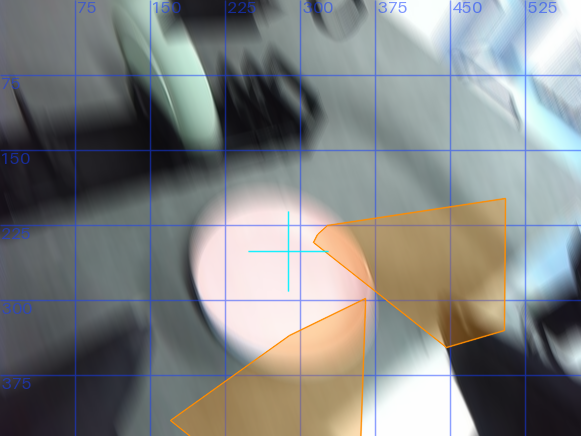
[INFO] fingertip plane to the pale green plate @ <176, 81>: 29.9 centimeters
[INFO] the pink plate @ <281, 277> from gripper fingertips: 34.4 centimeters
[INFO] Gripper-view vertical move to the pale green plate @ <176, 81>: up
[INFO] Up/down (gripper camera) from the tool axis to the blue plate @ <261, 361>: down
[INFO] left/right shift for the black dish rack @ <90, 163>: 24.0 centimeters left
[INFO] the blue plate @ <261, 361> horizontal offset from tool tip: 3.3 centimeters left
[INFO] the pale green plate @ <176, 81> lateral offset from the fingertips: 11.3 centimeters left
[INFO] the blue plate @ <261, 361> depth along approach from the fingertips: 20.2 centimeters
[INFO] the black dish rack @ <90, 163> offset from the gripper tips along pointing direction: 36.5 centimeters
